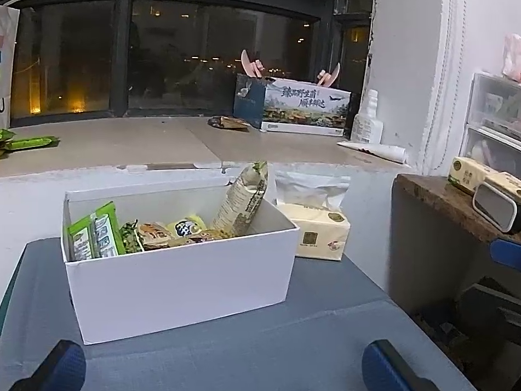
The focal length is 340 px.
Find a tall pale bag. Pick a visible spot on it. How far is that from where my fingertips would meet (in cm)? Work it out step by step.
Where the fingertips would meet: at (226, 332), depth ≈ 13.1 cm
Tall pale bag: at (246, 197), depth ≈ 47.6 cm
Forward = object depth − fingertip depth = 47.6 − 13.1 = 34.5 cm
Right of the fingertips ≈ 2.8 cm
Down from the fingertips ≈ -10.2 cm
Straight-line distance = √(forward² + right² + down²) = √(34.5² + 2.8² + (-10.2)²) = 36.1 cm
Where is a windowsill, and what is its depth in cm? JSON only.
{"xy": [122, 145], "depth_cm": 67.8}
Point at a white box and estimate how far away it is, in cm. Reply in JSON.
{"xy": [177, 287], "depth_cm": 37.4}
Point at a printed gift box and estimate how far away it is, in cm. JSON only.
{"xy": [298, 109], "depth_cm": 90.5}
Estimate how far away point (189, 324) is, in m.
0.412
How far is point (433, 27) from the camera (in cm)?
60.5
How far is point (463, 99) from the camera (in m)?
0.689
